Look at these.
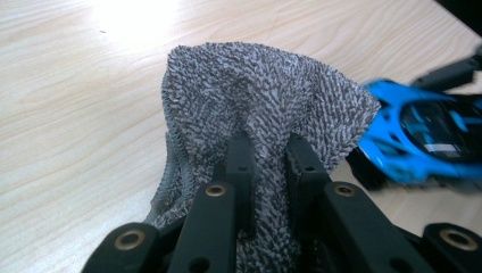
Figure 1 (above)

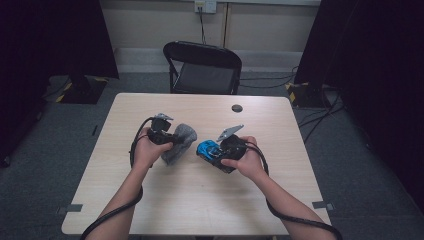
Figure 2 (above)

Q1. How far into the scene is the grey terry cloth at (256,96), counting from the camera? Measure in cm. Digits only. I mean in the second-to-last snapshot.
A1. 9.6

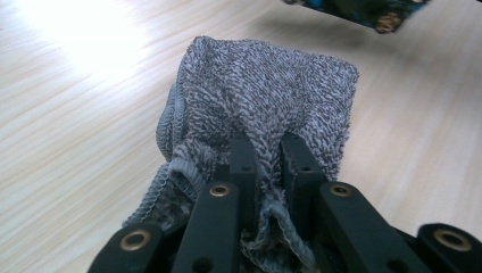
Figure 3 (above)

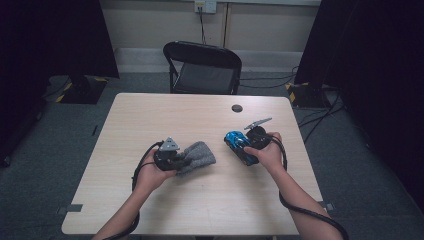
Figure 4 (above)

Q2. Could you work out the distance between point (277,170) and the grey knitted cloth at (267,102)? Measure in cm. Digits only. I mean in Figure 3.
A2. 2.6

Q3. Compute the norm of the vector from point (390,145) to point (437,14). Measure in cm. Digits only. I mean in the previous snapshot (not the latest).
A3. 24.5

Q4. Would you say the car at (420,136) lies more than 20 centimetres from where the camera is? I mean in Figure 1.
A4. nope

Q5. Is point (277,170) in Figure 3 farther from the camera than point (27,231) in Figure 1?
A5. nope

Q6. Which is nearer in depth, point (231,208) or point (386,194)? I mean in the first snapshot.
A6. point (231,208)

